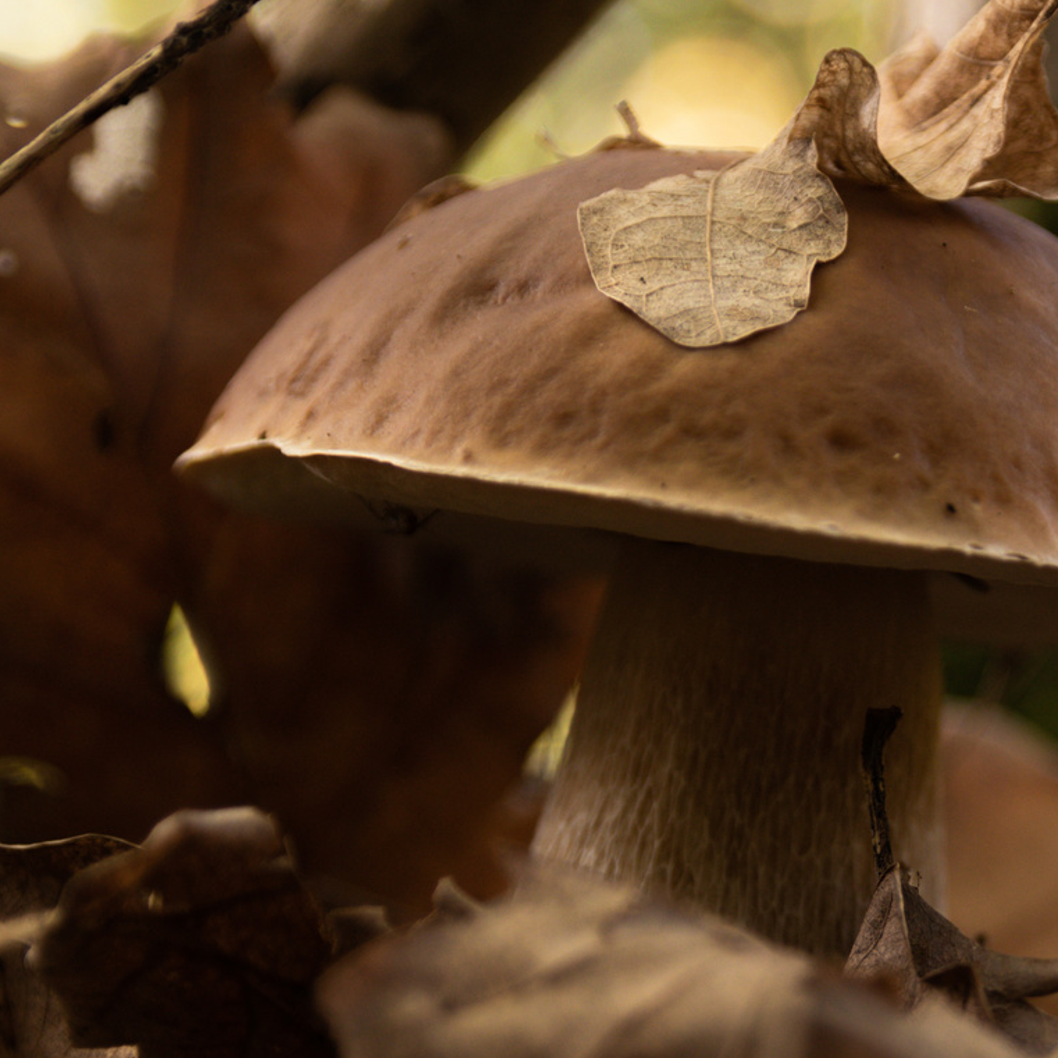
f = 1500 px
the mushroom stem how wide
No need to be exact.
The physical width of the mushroom stem comes out to 0.05 m.
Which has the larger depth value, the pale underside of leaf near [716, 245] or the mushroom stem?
Checking the pale underside of leaf near [716, 245] against the mushroom stem, the farther from the camera turns out to be the mushroom stem.
